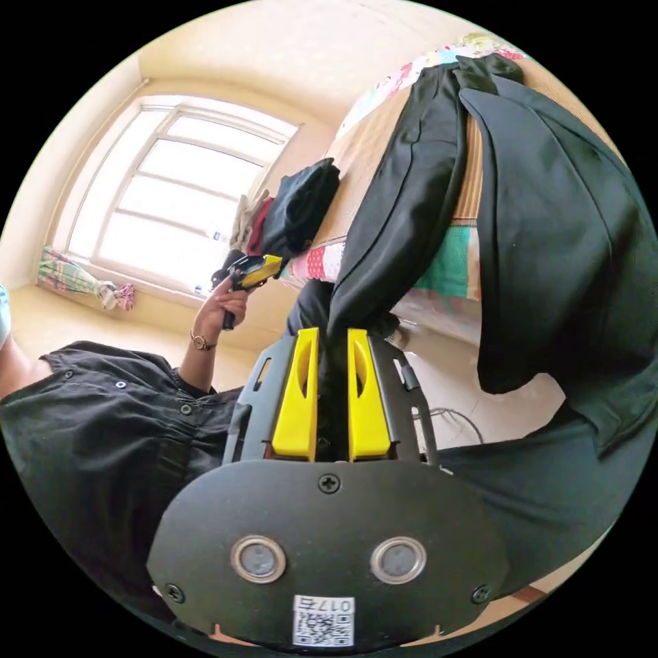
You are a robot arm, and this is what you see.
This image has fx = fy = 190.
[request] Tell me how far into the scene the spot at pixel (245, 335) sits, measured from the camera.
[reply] 186.7 cm
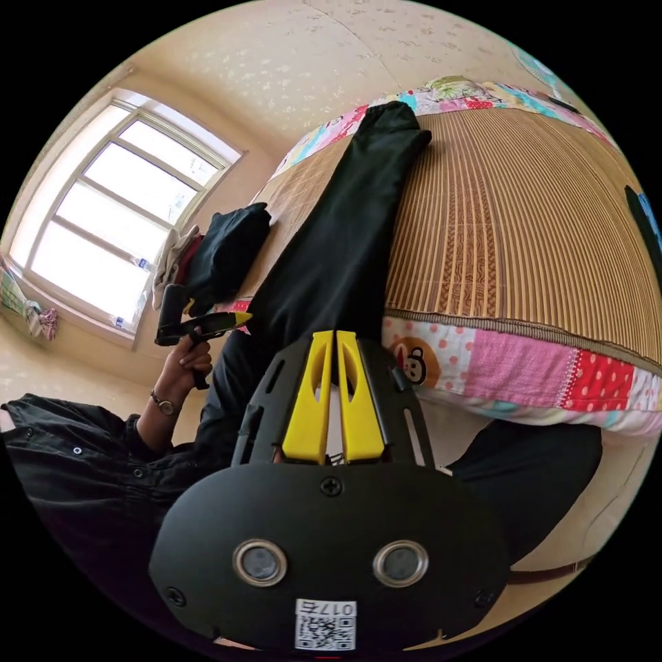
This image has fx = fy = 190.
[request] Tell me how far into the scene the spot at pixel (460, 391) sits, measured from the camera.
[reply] 20.7 cm
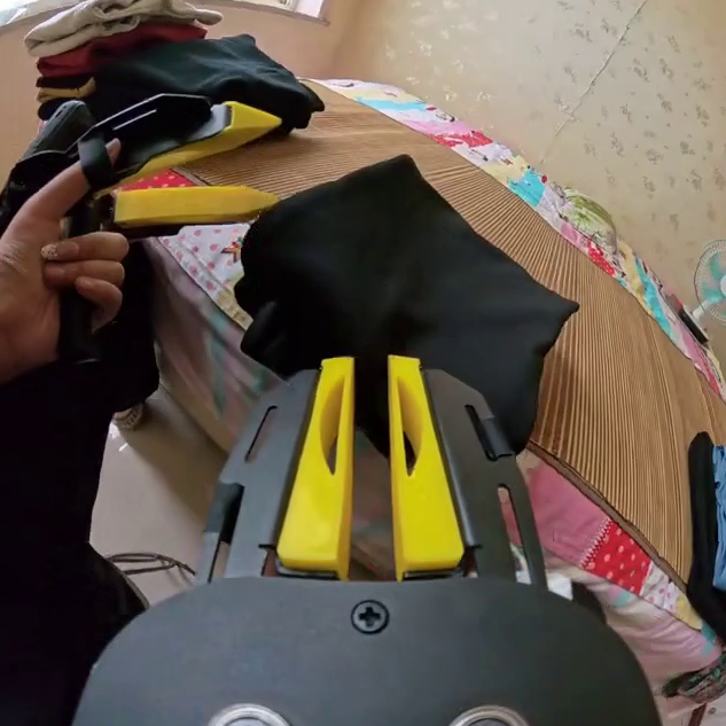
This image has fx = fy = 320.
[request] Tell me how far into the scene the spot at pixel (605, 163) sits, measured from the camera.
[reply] 120.4 cm
